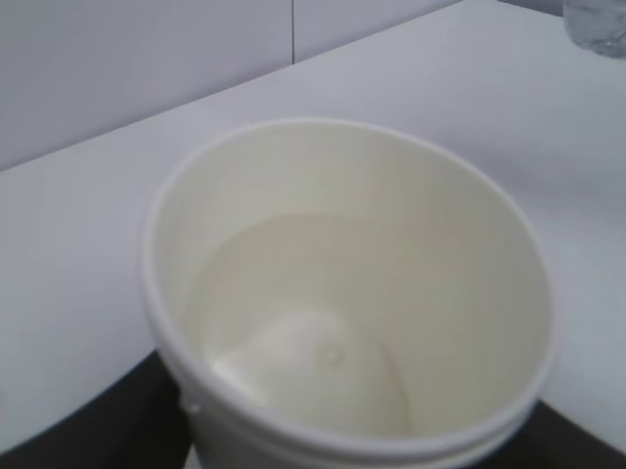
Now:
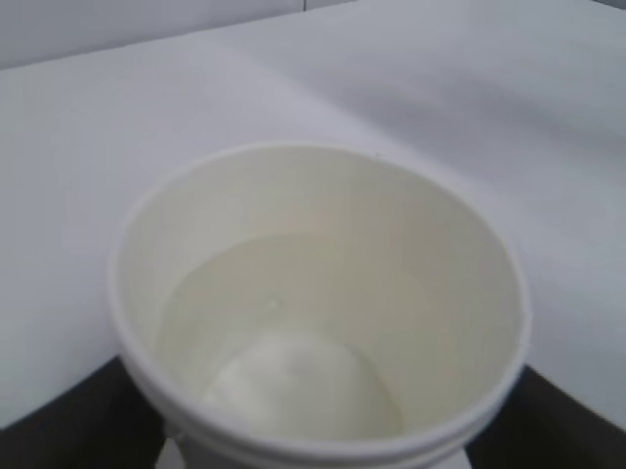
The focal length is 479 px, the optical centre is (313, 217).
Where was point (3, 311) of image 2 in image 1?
[52, 412]
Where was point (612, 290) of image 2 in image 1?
[563, 351]
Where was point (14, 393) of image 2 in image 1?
out of view
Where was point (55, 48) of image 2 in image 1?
[68, 133]
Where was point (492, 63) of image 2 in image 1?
[469, 105]
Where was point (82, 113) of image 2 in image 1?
[99, 202]
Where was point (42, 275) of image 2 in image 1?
[80, 374]
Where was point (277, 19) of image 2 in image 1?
[267, 73]
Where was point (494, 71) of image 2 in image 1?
[470, 115]
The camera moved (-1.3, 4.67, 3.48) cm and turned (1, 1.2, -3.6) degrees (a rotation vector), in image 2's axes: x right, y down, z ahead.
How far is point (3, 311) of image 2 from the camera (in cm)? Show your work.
Match in image 1: (52, 412)
Lens distortion: small
With the camera's turn undone = (52, 412) rotated by (-1, -1.2, 3.6) degrees = (25, 407)
Parallax in y = 407 − 311 = 96 px
Pixels from centre = 407 − 217 = 190 px
Depth = (focal length × move down − pixels from centre × move ahead) / parallax = (479 × 4.67 − 190 × 3.48) / 96 = (2236.93 − 661.2) / 96 = 1575.73 / 96 = 16.4 cm
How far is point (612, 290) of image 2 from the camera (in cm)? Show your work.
Match in image 1: (563, 351)
Lens distortion: small
With the camera's turn undone = (563, 351) rotated by (-1, -1.2, 3.6) degrees = (543, 374)
Parallax in y = 374 − 290 = 84 px
Pixels from centre = 374 − 217 = 157 px
Depth = (focal length × move down − pixels from centre × move ahead) / parallax = (479 × 4.67 − 157 × 3.48) / 84 = (2236.93 − 546.36) / 84 = 1690.57 / 84 = 20.1 cm
